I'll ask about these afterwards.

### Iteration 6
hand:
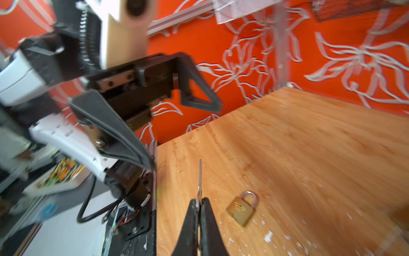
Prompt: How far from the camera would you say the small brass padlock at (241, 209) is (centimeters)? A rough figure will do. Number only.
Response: 32

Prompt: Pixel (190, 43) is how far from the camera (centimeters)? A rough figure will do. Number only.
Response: 60


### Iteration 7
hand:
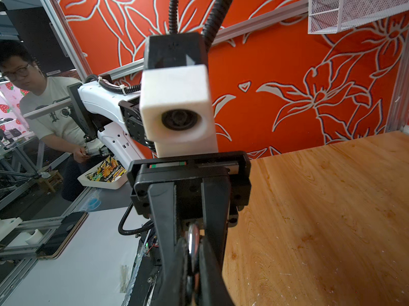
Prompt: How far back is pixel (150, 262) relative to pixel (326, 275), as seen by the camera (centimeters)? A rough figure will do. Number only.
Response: 10

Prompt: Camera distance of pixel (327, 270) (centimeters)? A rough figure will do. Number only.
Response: 35

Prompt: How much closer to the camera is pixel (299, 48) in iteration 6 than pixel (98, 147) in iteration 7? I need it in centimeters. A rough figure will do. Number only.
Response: 58

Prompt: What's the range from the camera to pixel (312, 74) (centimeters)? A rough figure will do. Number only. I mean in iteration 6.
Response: 62

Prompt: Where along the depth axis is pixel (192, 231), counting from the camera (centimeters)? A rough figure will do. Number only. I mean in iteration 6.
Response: 7

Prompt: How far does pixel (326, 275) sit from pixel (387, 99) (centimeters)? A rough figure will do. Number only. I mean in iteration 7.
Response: 62

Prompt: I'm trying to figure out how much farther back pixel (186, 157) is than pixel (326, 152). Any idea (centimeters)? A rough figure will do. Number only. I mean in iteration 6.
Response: 17

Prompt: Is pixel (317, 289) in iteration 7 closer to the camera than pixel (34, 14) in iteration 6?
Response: Yes

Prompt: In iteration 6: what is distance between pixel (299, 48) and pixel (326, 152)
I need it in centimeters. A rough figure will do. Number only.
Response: 47

